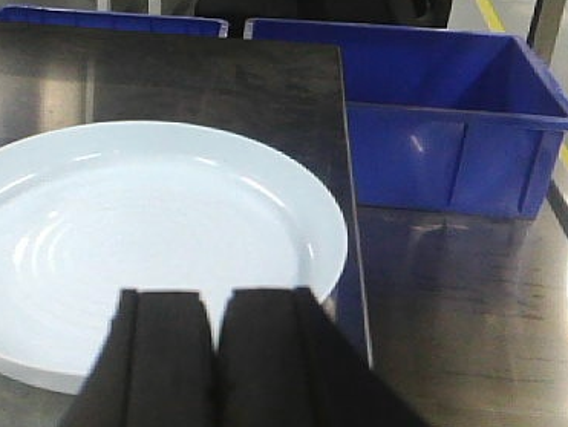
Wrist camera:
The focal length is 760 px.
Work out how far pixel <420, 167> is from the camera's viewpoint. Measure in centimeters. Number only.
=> 98.2
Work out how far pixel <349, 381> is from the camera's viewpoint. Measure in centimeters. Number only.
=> 9.3
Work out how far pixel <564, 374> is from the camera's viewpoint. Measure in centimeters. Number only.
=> 87.4
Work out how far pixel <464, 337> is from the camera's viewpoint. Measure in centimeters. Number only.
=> 91.5
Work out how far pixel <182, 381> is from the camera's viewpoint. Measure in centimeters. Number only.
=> 9.5
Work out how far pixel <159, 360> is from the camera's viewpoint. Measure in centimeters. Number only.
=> 9.8
